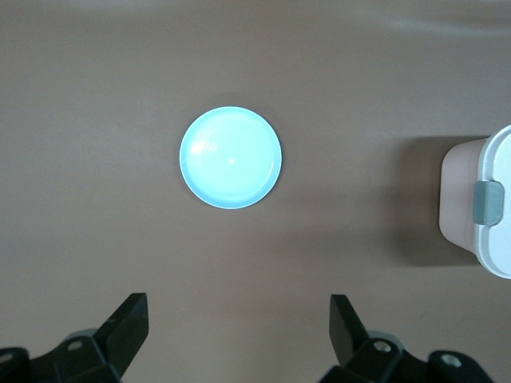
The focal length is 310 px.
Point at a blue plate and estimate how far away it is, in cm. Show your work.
Location: (229, 153)
Opposite edges: (180, 157), (281, 157)
Size in pixels = 281 - 180 = 101 px
Physical size ≈ 18.6 cm
Distance = focal length × physical size / size in pixels = 310 × 18.6 / 101 = 57.1 cm
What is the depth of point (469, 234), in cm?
49.9
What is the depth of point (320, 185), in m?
0.59
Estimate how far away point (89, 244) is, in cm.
58.8
